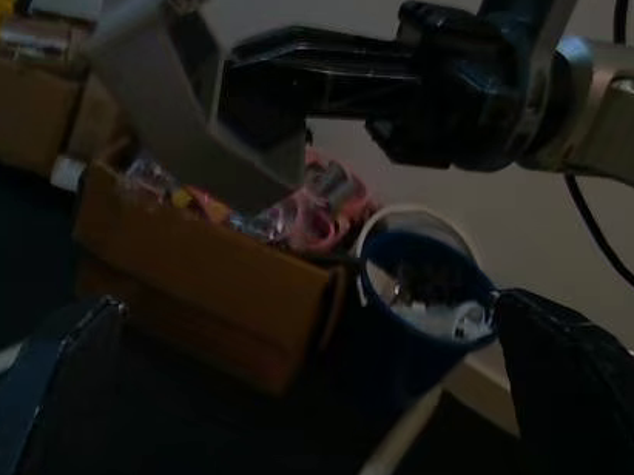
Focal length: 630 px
Input: How far back from the lens is the spot at pixel (560, 101) (inches)? Tell me briefly.
Output: Approximately 10.0 inches.
Input: Depth comparison between the spot at pixel (309, 215) and the spot at pixel (566, 6): which is farther? Tell me briefly.
Output: I'd go with the spot at pixel (309, 215).
Input: How far does the spot at pixel (45, 394) sit from the spot at pixel (566, 6) (inches)? Tell me briefly.
Output: Straight line: 8.9 inches.
Input: Is the spot at pixel (45, 394) located more distant from the camera compared to the spot at pixel (264, 306)?
Output: No
Input: Depth estimate for the spot at pixel (568, 128), please. (Unit: inches) Tell me briefly.
Output: Looks like 10.4 inches.
